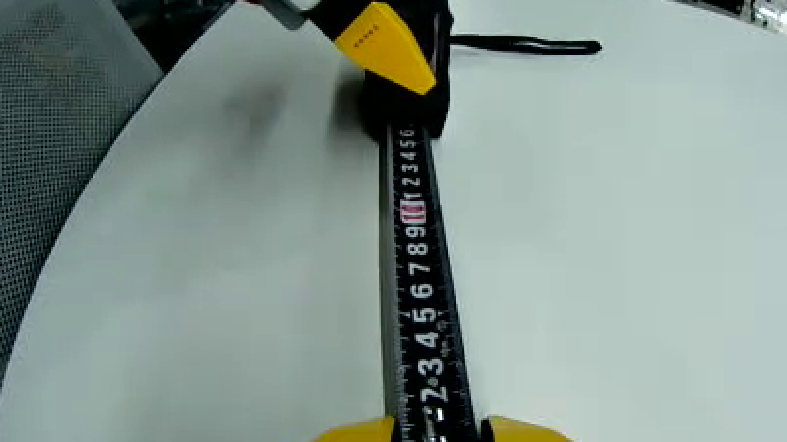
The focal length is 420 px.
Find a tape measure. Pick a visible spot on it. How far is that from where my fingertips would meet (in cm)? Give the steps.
Where the fingertips would meet: pixel (460, 412), depth ≈ 12.5 cm
Tape measure: pixel (425, 358), depth ≈ 12.8 cm
Ahead = object depth - fingertip depth = 12.8 - 12.5 = 0.3 cm
Right of the fingertips ≈ -1.1 cm
Down from the fingertips ≈ -1.8 cm
Straight-line distance = √(ahead² + right² + down²) = √(0.3² + (-1.1)² + (-1.8)²) = 2.1 cm
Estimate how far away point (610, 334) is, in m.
0.157
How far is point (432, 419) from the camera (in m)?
0.113
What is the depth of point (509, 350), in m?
0.151
